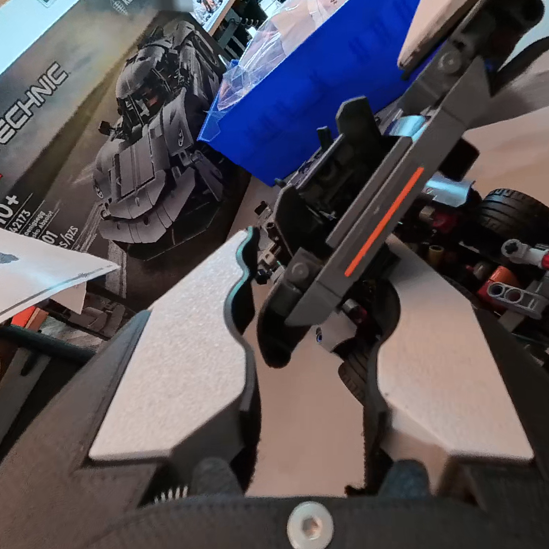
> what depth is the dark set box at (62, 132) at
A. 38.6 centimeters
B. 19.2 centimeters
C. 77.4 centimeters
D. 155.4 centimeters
A
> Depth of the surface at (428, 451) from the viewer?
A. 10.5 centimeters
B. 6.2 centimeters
B
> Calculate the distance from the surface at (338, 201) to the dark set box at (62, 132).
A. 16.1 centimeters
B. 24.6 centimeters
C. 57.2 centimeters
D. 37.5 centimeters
D
